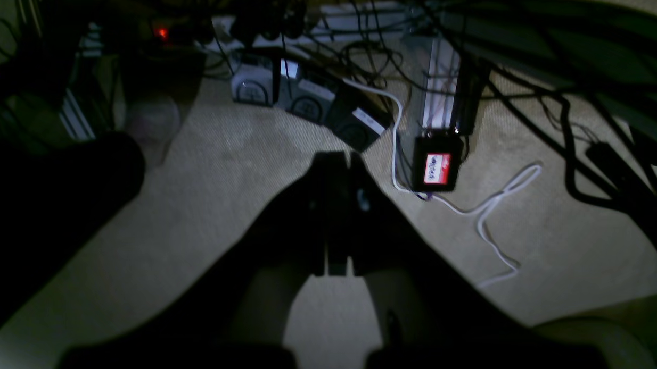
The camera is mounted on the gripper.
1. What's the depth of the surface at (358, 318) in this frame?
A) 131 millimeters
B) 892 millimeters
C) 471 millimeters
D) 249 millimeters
B
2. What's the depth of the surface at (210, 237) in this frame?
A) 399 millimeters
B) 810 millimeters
B
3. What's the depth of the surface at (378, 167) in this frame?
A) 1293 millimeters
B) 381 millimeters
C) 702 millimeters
C
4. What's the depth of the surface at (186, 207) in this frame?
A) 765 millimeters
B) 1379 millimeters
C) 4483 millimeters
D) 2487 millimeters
A
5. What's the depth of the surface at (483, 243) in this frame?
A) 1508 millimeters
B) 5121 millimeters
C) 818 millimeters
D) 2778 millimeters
C
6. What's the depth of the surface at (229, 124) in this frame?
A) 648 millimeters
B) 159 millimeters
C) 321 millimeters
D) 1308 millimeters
A
